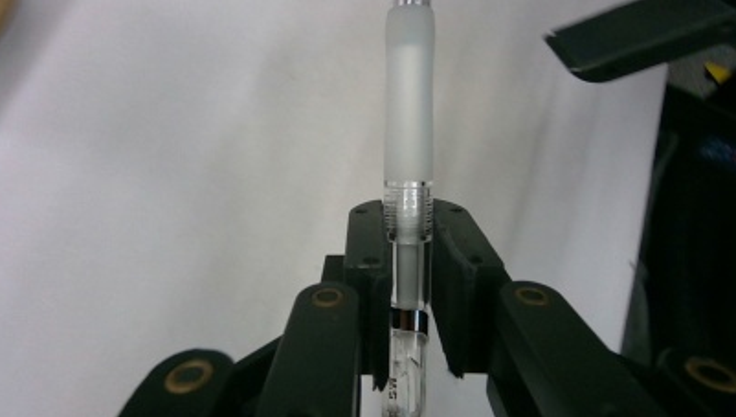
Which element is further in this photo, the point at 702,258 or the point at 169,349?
the point at 702,258

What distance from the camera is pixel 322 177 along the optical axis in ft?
0.604

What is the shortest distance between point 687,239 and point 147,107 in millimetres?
333

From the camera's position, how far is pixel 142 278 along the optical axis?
0.167 m

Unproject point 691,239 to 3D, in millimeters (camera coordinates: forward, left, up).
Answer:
(263, -217, -21)

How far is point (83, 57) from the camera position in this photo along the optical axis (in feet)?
0.604

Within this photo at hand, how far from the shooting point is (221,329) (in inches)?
6.55

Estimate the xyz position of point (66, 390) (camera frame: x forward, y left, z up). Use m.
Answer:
(0.156, 0.118, -0.071)

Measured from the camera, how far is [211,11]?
0.195 metres

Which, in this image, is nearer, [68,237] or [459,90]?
[68,237]

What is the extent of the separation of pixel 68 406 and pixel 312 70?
174 millimetres

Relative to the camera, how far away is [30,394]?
155mm

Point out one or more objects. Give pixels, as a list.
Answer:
- clear pen (410, 158)

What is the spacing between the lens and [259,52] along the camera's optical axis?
19.4 cm

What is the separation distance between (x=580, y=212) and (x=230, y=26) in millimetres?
195

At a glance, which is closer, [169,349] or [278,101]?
[169,349]

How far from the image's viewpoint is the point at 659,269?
0.264 meters

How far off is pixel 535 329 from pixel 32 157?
209 millimetres
